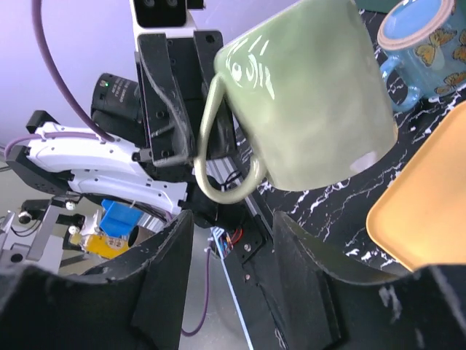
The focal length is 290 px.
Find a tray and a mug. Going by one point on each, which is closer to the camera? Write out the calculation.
Tray: at (416, 222), depth ≈ 34.8 cm
Mug: at (300, 82), depth ≈ 12.8 cm
Compare the depths: 12.8 < 34.8
Closer to the camera: mug
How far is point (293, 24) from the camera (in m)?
0.121
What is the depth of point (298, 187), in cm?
15.8
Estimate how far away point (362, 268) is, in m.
0.074
